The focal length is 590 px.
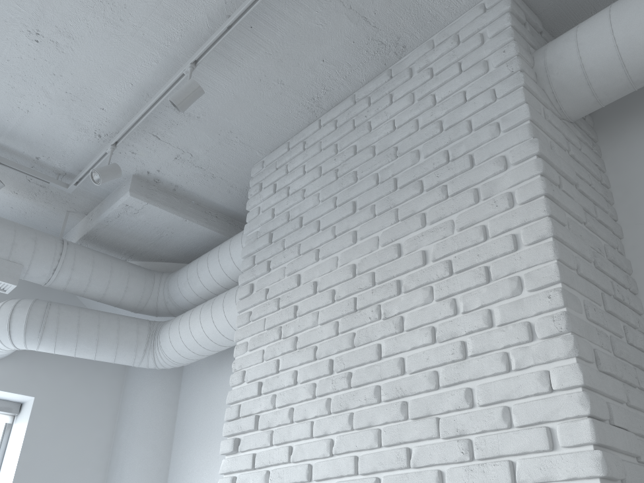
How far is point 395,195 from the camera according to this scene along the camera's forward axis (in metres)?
2.33

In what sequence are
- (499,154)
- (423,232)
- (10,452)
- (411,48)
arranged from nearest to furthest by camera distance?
(499,154) < (423,232) < (411,48) < (10,452)

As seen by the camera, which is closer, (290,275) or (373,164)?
(373,164)

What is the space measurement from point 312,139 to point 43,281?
1.91m

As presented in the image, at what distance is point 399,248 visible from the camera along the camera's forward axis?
2.22 metres

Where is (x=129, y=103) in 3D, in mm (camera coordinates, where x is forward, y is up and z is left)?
(2952, 694, 970)

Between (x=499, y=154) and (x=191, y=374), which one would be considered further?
(x=191, y=374)

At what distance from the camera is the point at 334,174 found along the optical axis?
2703mm

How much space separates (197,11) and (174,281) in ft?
6.27

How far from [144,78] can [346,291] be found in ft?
4.69

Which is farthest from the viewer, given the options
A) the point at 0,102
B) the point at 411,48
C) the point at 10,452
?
the point at 10,452

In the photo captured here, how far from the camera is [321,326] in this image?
2411 mm

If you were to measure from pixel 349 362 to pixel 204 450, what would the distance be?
201 cm

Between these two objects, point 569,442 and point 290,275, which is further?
point 290,275

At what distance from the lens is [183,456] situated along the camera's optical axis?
12.9ft

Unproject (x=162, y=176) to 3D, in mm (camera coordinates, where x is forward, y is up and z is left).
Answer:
(3491, 389, 951)

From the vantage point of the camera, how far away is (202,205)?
12.3ft

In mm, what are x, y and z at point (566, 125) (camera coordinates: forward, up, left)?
(2192, 433, -915)

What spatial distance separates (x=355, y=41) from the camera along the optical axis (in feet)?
8.45

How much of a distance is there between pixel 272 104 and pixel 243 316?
1.06 metres

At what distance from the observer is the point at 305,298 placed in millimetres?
2555

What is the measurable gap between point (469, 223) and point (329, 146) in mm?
1051

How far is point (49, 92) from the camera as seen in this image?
2.90 metres
